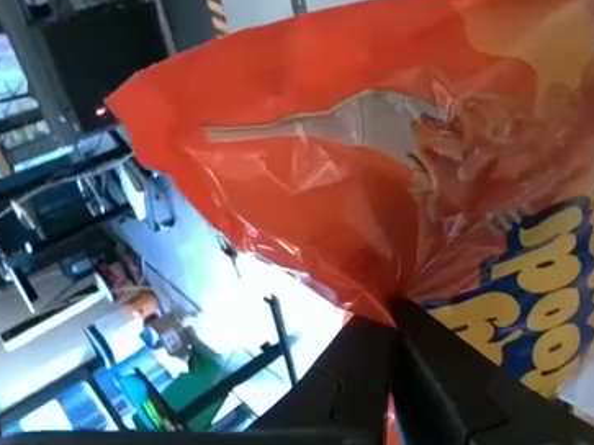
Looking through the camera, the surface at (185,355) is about 4.6 m away.
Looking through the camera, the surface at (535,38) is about 0.1 m away.
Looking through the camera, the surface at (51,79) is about 2.4 m away.
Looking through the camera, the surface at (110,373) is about 4.9 m away.
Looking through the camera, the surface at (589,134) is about 0.1 m away.
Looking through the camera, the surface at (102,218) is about 3.7 m away.
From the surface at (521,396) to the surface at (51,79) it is 2.6 m.
